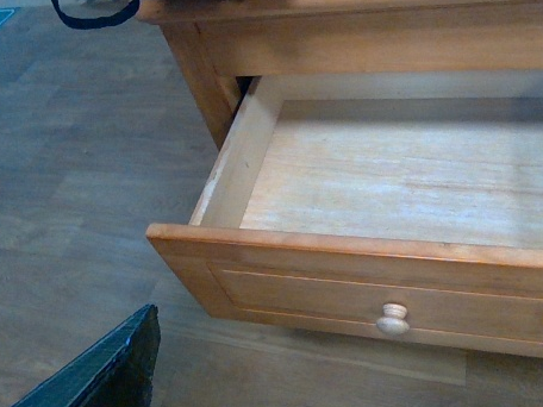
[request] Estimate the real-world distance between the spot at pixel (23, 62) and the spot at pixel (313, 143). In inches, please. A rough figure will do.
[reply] 52 inches
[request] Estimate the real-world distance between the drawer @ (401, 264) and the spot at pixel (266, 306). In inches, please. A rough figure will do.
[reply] 6 inches
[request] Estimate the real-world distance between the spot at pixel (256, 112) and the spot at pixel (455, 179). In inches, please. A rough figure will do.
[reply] 9 inches
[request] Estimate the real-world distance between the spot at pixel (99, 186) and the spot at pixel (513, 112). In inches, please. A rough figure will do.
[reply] 33 inches
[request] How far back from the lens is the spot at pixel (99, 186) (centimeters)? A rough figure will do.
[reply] 105 centimeters
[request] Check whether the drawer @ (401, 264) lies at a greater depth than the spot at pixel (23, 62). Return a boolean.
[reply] False
